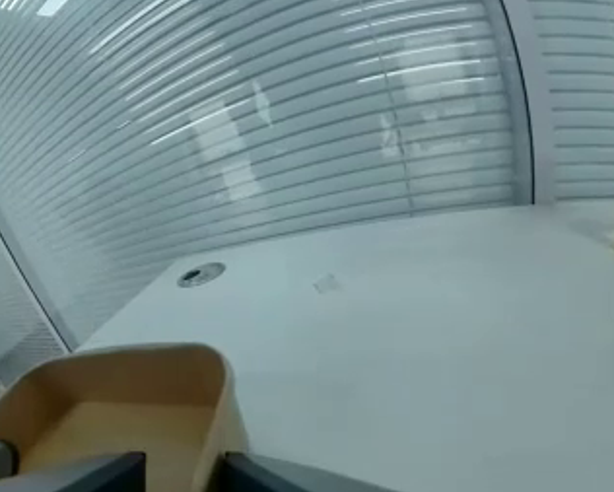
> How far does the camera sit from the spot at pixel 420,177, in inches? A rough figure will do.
15 in
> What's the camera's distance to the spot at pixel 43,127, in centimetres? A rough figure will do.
41 cm
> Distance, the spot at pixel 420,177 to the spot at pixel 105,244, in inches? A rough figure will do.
21 in
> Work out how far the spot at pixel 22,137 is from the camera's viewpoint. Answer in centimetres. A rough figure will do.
42 cm
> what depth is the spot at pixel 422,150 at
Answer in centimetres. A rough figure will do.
38 cm
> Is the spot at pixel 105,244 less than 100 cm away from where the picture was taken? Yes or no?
Yes
